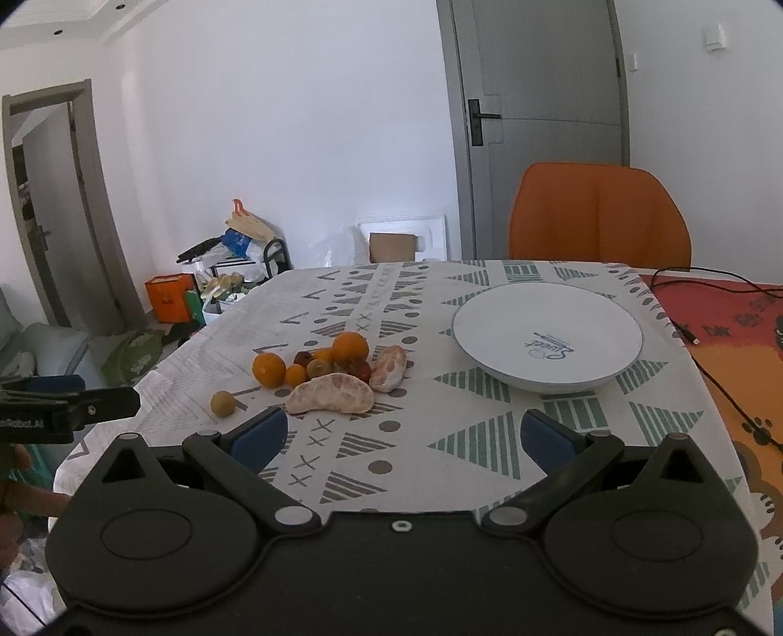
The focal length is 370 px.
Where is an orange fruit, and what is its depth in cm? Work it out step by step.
Pixel: (267, 367)
Edges: (269, 352), (269, 388)
Size in the image = 388 - 352 = 36 px
Real size ≈ 3.9 cm
Depth = focal length * real size / size in the image = 370 * 3.9 / 36 = 40.1 cm
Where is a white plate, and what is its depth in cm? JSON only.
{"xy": [539, 336], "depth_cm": 40.6}
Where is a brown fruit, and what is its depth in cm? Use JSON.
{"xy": [319, 367], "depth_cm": 37.8}
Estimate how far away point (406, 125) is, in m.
1.62
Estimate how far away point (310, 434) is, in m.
0.32
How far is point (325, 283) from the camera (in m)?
0.64
